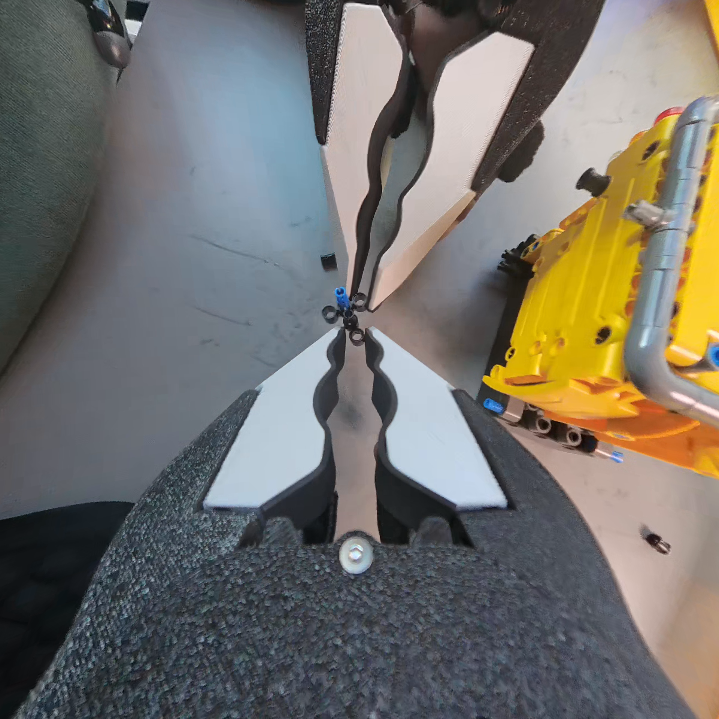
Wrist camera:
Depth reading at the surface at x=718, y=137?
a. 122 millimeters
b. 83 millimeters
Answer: b.
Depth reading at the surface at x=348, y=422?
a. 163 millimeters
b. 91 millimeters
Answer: a.
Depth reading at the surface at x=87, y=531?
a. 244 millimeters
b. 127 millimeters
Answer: b.
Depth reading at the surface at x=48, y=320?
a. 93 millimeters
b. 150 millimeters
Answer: b.
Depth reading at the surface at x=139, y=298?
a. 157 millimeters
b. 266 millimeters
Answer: a.
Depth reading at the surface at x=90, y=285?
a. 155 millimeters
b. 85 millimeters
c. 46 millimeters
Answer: a.
